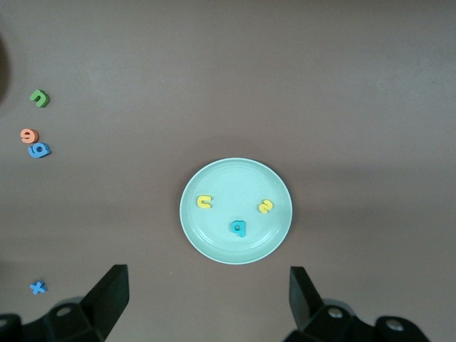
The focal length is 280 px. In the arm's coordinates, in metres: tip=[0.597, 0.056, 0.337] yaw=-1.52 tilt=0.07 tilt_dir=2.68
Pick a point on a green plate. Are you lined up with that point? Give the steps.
Green plate: at (235, 178)
Spot straight below the gripper: (227, 173)
Offset right in the image: about 0.014 m
Offset up in the image: about -0.010 m
Image right, in the arm's axes = (cos(yaw), sin(yaw)) = (cos(-1.52), sin(-1.52)) = (0.051, -0.999)
Image up, in the arm's axes = (-sin(yaw), cos(yaw)) = (0.999, 0.051)
Move = offset right * image right + offset up * image up = 0.014 * (0.051, -0.999) + (-0.010) * (0.999, 0.051) = (-0.009, -0.014) m
Goal = tip + move = (0.597, 0.056) + (-0.009, -0.014) = (0.588, 0.042) m
Length of the move = sqrt((-0.009)^2 + (-0.014)^2) = 0.017 m
Lined up (within 0.02 m)? 0.017 < 0.02, so yes
